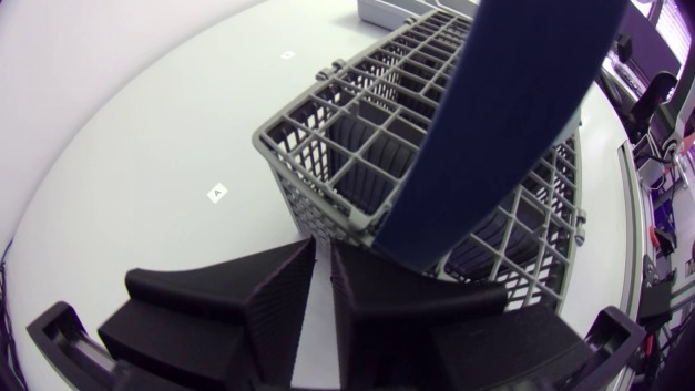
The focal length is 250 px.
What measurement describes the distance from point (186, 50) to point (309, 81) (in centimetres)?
28.8

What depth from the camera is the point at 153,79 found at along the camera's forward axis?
303mm

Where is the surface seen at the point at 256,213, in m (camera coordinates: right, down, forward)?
(-0.078, 0.016, 0.207)

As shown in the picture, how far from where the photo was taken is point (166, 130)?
0.249 m

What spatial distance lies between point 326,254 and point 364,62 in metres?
0.140

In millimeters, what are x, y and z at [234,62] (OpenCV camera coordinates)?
(-171, -199, 314)

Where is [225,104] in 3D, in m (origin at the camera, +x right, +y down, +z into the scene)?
(-0.150, -0.111, 0.269)

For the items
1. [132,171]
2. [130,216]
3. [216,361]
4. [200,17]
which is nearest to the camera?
[216,361]

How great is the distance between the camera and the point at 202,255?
186 mm

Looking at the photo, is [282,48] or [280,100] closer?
[280,100]

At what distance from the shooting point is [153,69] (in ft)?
1.046

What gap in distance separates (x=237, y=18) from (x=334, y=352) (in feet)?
1.949

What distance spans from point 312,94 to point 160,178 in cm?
21.4

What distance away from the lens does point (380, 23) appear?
36.6cm

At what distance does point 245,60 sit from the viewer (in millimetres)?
316

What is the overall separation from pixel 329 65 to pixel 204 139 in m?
0.189

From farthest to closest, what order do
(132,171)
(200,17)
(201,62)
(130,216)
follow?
1. (200,17)
2. (201,62)
3. (132,171)
4. (130,216)

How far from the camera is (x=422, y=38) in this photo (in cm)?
14.2

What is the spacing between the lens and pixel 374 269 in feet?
0.223

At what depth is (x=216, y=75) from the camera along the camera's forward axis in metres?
0.299

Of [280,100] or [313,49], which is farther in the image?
[313,49]

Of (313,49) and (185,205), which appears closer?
(185,205)

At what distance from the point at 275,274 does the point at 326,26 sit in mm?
447
